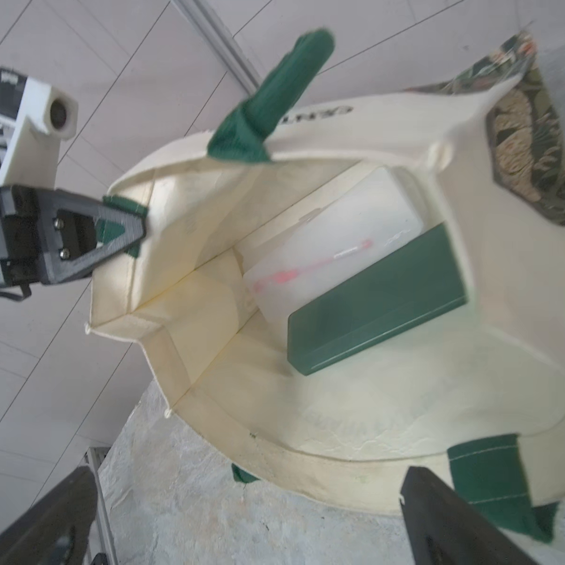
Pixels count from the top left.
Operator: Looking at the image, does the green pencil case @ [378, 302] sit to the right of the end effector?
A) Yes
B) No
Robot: A
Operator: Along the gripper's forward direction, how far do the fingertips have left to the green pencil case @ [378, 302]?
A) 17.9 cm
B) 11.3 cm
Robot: A
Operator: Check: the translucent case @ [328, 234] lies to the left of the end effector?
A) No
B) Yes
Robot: A
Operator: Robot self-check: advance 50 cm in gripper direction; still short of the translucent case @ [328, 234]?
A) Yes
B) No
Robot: B
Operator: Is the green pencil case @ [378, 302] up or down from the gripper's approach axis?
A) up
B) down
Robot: B
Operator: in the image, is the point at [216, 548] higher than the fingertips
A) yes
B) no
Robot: B
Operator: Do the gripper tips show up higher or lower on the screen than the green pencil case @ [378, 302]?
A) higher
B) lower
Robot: B
